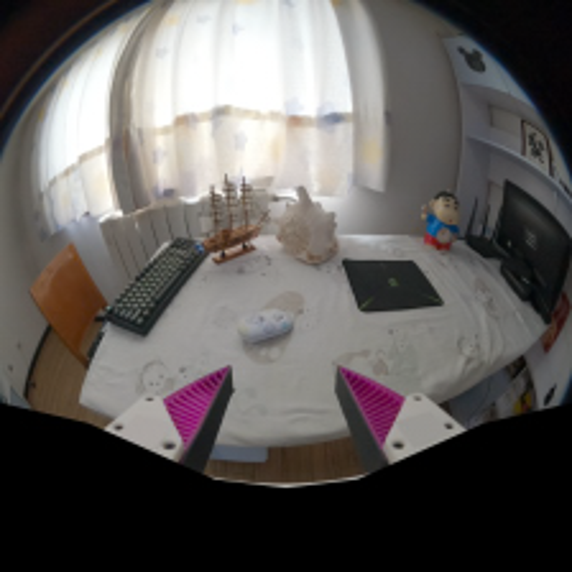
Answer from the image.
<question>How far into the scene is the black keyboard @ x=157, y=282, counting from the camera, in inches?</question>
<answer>18.6 inches.</answer>
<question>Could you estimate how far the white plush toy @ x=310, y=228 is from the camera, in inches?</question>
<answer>22.6 inches.</answer>
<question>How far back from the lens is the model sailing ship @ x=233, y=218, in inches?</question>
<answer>22.4 inches.</answer>
